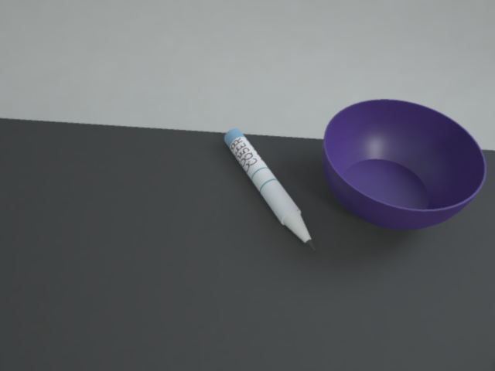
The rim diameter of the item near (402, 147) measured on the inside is 0.10 m.
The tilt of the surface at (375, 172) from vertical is 90 degrees.
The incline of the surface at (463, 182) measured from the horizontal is 70 degrees.
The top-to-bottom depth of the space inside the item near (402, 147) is 0.04 m.
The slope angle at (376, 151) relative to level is 45 degrees.
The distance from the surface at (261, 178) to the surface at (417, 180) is 0.12 m.
